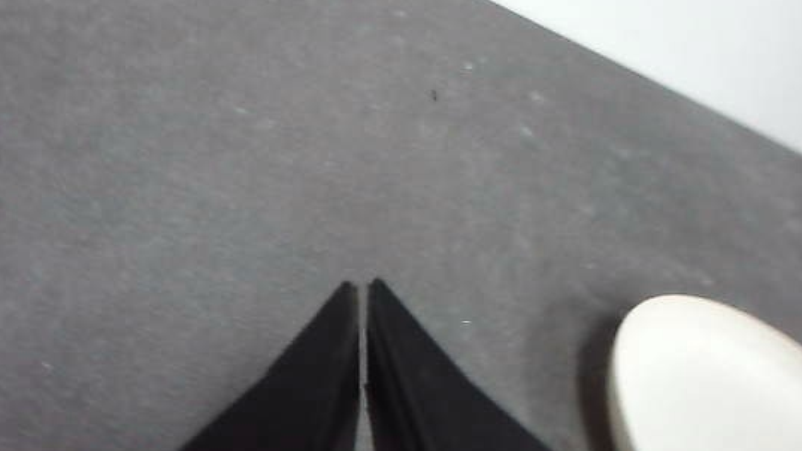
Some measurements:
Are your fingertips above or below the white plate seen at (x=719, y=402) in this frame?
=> In the frame, the fingertips are above the white plate seen at (x=719, y=402).
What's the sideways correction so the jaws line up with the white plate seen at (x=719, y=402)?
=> 177 mm right, roughly.
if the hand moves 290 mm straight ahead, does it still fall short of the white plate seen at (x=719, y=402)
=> No
